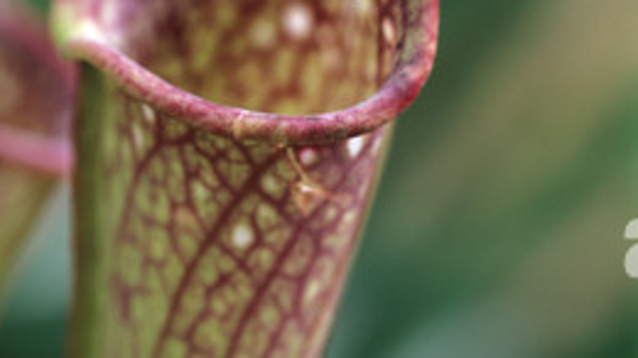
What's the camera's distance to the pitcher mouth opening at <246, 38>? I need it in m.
0.168
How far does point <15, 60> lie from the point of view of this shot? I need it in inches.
7.9
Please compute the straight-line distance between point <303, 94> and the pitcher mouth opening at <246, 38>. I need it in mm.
7
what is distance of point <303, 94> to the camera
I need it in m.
0.165
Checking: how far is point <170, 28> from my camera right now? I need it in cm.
16.5
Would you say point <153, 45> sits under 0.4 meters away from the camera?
yes
